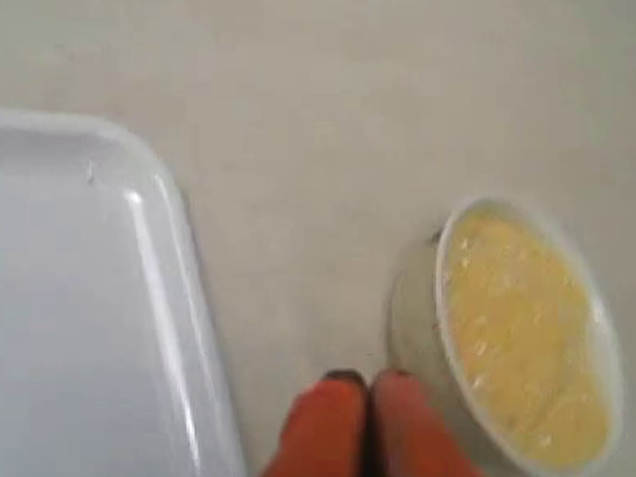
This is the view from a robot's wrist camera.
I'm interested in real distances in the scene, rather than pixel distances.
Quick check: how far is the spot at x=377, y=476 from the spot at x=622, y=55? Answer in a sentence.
In the real scene, the spot at x=377, y=476 and the spot at x=622, y=55 are separated by 0.628 m, point to point.
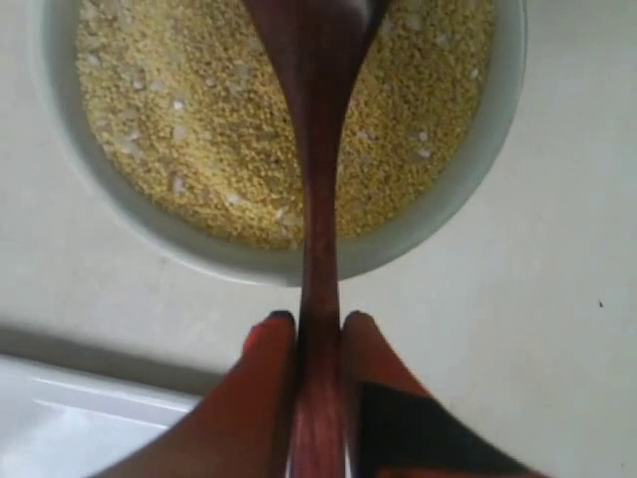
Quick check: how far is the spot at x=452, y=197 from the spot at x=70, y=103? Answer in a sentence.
In the real scene, the spot at x=452, y=197 and the spot at x=70, y=103 are separated by 0.100 m, point to point.
